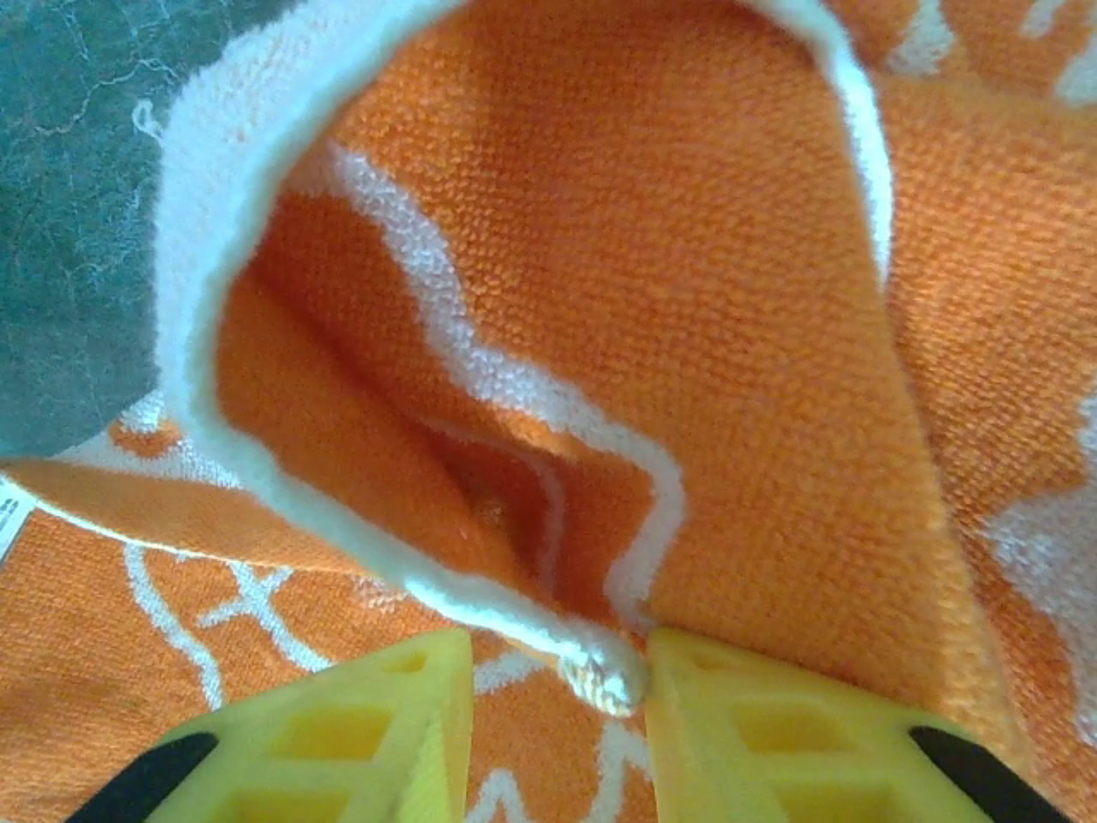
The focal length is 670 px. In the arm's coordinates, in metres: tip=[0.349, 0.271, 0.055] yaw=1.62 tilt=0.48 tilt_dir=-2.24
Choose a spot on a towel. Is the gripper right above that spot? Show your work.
Towel: at (828, 232)
Spot straight below the gripper: (558, 657)
Gap right in the picture ~ 0.033 m
Gap up in the picture ~ 0.057 m
Picture right, in the arm's axes = (cos(yaw), sin(yaw)) = (cos(1.62), sin(1.62)) = (-0.049, 0.999)
Picture up, in the arm's axes = (-sin(yaw), cos(yaw)) = (-0.999, -0.049)
Move = gap right * picture right + gap up * picture up = 0.033 * (-0.049, 0.999) + 0.057 * (-0.999, -0.049) = (-0.059, 0.030) m
Goal = tip + move = (0.349, 0.271) + (-0.059, 0.030) = (0.290, 0.301) m
Length of the move = sqrt((-0.059)**2 + 0.030**2) = 0.066 m
Lined up (within 0.02 m)? 0.066 >= 0.02, so no
